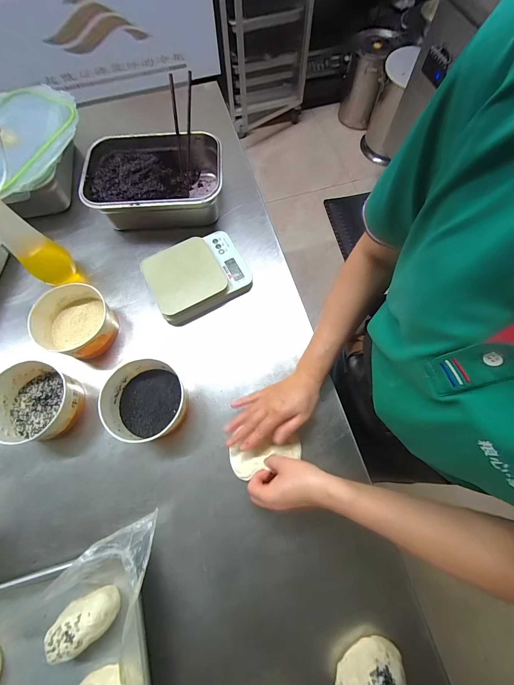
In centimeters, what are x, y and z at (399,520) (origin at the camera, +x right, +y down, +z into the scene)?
(16.1, 20.0, 32.2)

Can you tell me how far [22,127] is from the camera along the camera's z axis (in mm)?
639

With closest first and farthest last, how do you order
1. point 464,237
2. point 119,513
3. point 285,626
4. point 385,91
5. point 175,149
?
point 464,237 < point 285,626 < point 119,513 < point 175,149 < point 385,91

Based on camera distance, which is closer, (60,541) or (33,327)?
(60,541)

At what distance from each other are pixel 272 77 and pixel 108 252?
1617 mm

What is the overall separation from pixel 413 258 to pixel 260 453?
35.6 cm

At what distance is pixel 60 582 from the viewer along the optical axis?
1.216 feet

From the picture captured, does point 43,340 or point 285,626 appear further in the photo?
point 43,340

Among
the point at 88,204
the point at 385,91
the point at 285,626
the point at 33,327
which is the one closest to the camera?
the point at 285,626

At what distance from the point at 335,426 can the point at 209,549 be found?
0.273 m

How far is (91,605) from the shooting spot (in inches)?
15.06

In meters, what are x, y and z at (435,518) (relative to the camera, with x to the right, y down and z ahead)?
(0.195, 0.192, 0.313)

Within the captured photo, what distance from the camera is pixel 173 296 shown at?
1.754ft

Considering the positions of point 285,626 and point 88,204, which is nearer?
point 285,626

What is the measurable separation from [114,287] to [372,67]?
5.729 ft

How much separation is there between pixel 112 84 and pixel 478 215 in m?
2.421

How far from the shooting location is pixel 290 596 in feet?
1.350

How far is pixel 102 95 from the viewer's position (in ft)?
5.954

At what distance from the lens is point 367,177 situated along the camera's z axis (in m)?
1.644

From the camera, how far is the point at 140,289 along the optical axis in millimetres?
590

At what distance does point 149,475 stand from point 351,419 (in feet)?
1.146

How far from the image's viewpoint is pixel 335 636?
0.399 metres

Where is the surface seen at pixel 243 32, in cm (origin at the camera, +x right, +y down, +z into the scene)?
(-5.7, -137.2, 126.0)
